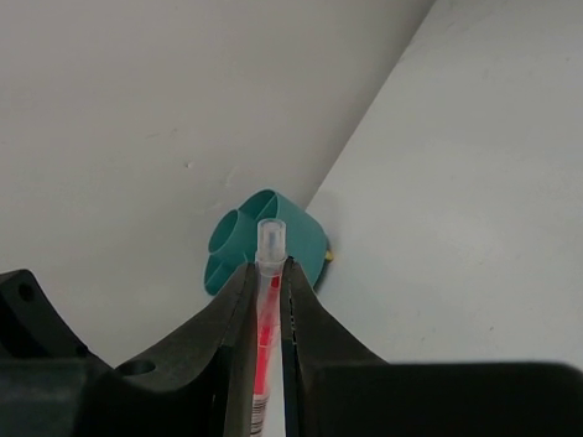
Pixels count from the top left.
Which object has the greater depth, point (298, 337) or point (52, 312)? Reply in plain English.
The more distant is point (52, 312).
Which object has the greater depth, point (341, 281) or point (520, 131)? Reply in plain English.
The more distant is point (341, 281).
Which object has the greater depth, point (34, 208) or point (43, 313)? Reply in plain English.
The more distant is point (34, 208).
